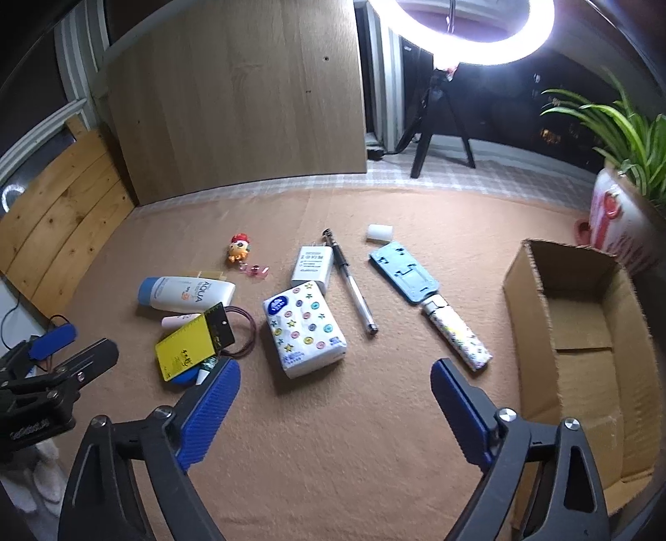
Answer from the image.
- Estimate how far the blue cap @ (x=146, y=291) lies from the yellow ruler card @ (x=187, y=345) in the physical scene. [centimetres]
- 11.3 centimetres
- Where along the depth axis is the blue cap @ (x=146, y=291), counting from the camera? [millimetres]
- 261 millimetres
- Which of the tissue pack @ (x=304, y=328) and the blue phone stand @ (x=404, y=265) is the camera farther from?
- the blue phone stand
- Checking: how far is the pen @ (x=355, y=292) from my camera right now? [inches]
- 10.0 inches
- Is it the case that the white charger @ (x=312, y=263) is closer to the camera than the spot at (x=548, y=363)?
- no
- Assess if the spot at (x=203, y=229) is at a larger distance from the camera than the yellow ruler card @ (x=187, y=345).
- yes
